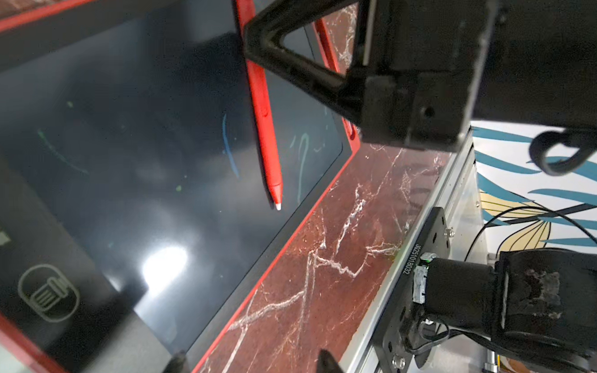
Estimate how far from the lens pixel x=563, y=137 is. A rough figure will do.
0.11 m

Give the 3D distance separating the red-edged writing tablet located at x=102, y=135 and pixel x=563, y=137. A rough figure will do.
0.16 m

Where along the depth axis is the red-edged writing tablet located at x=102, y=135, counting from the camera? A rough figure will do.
0.10 m

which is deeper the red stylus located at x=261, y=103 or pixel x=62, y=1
the red stylus located at x=261, y=103

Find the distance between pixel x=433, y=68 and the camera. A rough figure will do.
0.08 m

